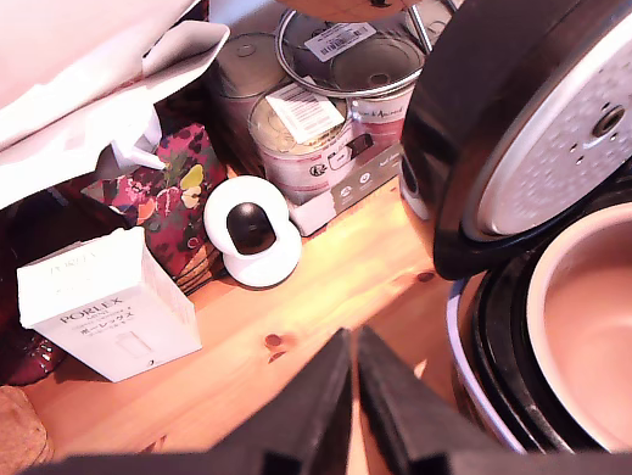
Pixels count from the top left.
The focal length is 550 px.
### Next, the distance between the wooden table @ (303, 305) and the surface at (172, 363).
13.2 cm

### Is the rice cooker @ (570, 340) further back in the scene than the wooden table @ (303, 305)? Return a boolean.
False

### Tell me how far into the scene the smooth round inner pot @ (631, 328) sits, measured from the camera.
38.9 cm

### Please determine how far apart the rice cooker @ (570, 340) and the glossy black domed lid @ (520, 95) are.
25.5 cm

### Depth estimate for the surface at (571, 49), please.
18.6 cm

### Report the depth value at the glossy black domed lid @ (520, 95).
19.2 cm

